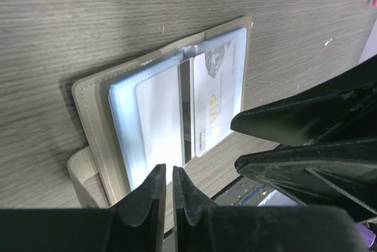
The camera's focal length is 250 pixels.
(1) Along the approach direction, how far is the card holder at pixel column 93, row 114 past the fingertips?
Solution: Around 1.7 centimetres to go.
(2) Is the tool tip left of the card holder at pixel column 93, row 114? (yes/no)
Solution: No.
